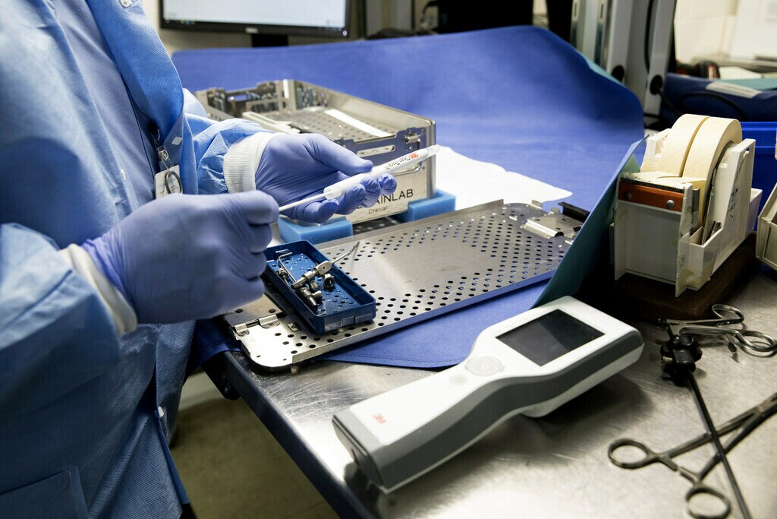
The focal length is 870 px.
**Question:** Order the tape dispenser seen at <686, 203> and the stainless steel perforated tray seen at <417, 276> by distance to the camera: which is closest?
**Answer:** tape dispenser

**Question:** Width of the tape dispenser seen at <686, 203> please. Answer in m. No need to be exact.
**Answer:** 0.14

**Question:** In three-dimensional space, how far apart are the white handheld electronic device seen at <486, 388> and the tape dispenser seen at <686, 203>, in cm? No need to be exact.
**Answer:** 28

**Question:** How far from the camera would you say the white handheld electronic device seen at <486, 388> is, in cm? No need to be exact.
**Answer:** 72

